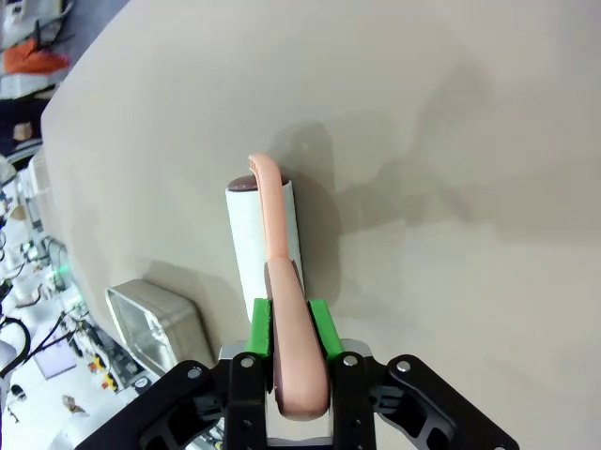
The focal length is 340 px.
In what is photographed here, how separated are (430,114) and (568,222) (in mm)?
94

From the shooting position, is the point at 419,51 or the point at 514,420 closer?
the point at 419,51

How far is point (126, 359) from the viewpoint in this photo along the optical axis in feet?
5.596

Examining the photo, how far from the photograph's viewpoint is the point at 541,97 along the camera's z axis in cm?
12.7

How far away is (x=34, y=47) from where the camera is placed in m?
2.301

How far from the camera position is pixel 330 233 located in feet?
0.769

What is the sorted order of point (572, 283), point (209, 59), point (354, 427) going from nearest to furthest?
point (354, 427)
point (572, 283)
point (209, 59)

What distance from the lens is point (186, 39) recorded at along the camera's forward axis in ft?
0.842

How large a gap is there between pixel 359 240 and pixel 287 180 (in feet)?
0.208

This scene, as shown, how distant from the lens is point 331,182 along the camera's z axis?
219 mm

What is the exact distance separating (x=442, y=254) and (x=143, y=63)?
0.341 metres

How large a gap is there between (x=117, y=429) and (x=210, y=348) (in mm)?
345

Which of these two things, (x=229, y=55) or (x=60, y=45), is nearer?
(x=229, y=55)

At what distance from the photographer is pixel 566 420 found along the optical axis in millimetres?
159

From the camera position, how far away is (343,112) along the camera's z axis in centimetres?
19.7

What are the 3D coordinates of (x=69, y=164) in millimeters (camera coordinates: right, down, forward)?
(-471, -137, 569)

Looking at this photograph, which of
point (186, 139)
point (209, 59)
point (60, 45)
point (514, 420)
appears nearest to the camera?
point (514, 420)

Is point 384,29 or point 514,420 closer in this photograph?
point 384,29

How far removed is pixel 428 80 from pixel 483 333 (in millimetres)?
154

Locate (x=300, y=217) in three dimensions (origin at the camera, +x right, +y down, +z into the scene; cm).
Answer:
(0.0, -1.1, 24.5)

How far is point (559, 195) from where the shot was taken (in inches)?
5.41

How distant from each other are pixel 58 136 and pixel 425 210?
2.423ft

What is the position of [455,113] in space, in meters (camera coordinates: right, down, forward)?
(0.081, -0.062, 0.158)
